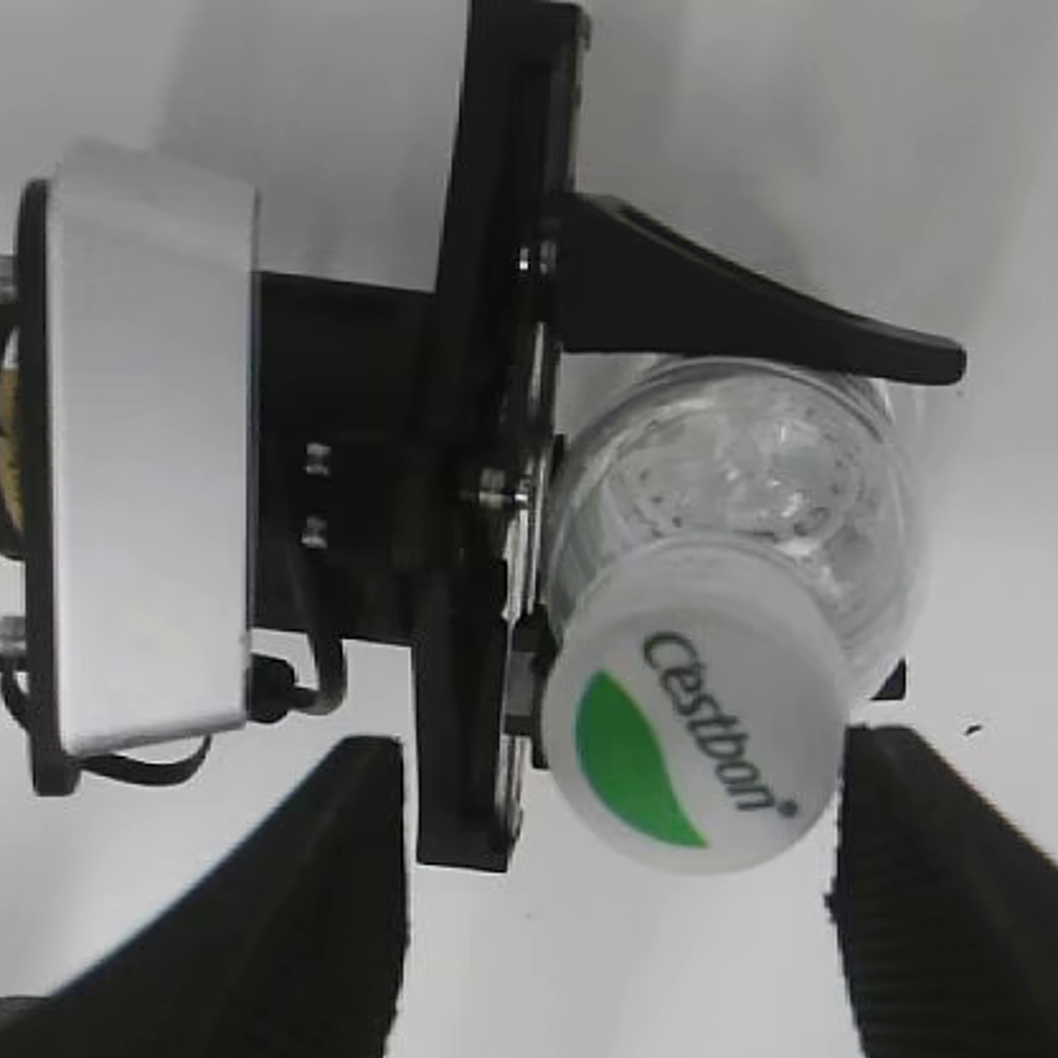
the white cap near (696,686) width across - 30 millimeters
